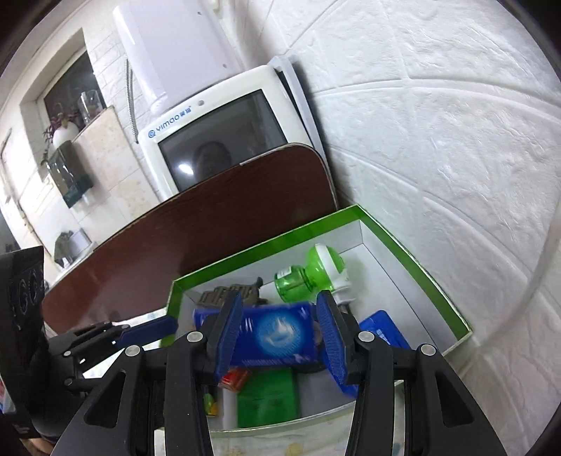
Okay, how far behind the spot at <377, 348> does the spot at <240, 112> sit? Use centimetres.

Close to 17.8 centimetres.

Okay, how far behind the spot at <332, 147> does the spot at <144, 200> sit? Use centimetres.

Close to 47.6 centimetres.

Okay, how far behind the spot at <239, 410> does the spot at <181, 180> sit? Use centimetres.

Close to 10.9 centimetres.

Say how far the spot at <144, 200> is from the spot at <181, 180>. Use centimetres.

roughly 62.7 centimetres

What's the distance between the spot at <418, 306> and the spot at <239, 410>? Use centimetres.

About 20.6 centimetres.

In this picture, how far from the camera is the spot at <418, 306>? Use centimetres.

Roughly 17.9 centimetres.

